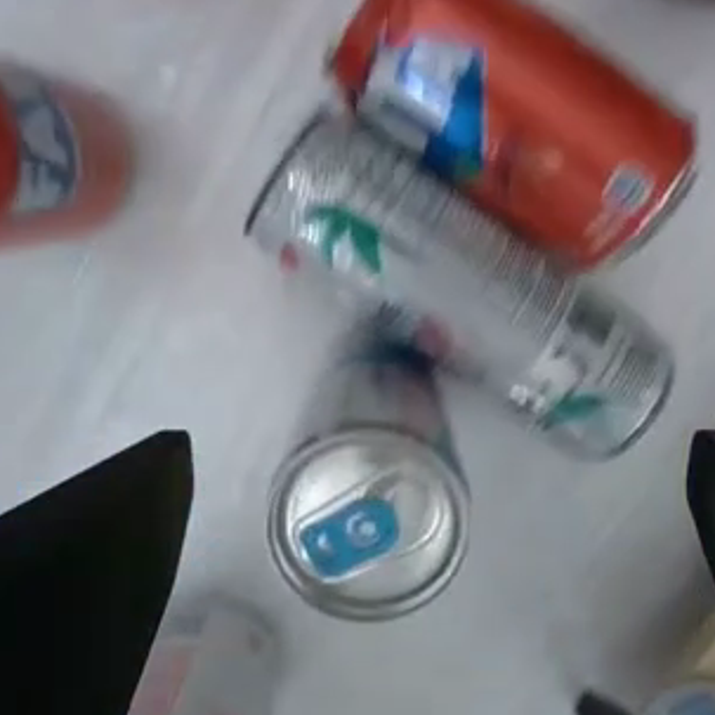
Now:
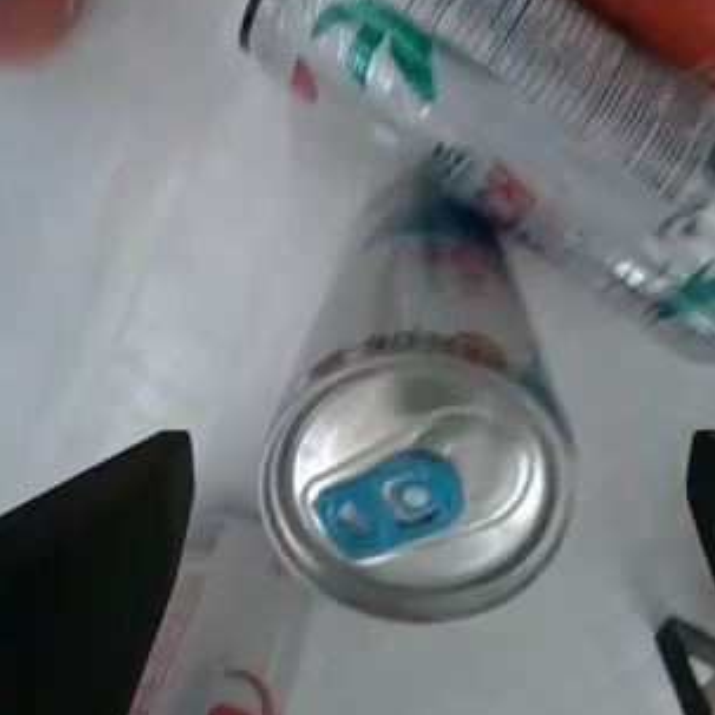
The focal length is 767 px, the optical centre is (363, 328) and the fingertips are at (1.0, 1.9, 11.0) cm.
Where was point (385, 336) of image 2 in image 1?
[346, 424]
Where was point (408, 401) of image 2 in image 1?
[362, 465]
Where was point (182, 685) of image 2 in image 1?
out of view
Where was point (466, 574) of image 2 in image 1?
[402, 587]
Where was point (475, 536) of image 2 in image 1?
[407, 558]
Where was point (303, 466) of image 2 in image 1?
[293, 510]
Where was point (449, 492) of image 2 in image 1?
[389, 525]
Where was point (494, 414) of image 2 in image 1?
[418, 473]
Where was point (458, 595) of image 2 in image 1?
[398, 603]
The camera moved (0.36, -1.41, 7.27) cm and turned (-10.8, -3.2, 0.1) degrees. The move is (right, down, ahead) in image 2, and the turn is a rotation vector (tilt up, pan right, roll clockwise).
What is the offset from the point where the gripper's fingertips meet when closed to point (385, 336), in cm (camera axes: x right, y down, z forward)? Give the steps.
Same point in image 1: (346, 424)
Lens distortion: small
With the camera's turn undone = (346, 424) rotated by (10.8, 3.2, -0.1) degrees = (389, 279)
Parallax in y = 279 − 336 = -57 px
Pixels from centre = 279 − 328 = -49 px
Depth = (focal length × move down − pixels from centre × move ahead) / parallax = (767 × (-1.41) − (-49) × 7.27) / (-57) = (-1081.47 − (-356.23)) / (-57) = -725.24 / (-57) = 12.7 cm
Right of the camera = (x − centre x) × depth / focal length = (385 − 363) × 12.7 / 767 = 0.4 cm
Down from the camera = (y − centre y) × depth / focal length = (336 − 328) × 12.7 / 767 = 0.1 cm
From the fingertips = (right, down, depth) − fingertips = (0.4, 0.1, 12.7) − (1.0, 1.9, 11.0) = (-0.6, -1.8, 1.7) cm
Would the fingertips close on that exact spot? no
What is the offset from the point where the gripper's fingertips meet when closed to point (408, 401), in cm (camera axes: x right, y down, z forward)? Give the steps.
Same point in image 1: (362, 465)
Lens distortion: small
With the camera's turn undone = (362, 465) rotated by (10.8, 3.2, -0.1) degrees = (405, 319)
Parallax in y = 319 − 401 = -82 px
Pixels from centre = 319 − 328 = -9 px
Depth = (focal length × move down − pixels from centre × move ahead) / parallax = (767 × (-1.41) − (-9) × 7.27) / (-82) = (-1081.47 − (-65.43)) / (-82) = -1016.04 / (-82) = 12.4 cm
Right of the camera = (x − centre x) × depth / focal length = (408 − 363) × 12.4 / 767 = 0.7 cm
Down from the camera = (y − centre y) × depth / focal length = (401 − 328) × 12.4 / 767 = 1.2 cm
From the fingertips = (right, down, depth) − fingertips = (0.7, 1.2, 12.4) − (1.0, 1.9, 11.0) = (-0.3, -0.7, 1.4) cm
Would the fingertips close on that exact spot? no
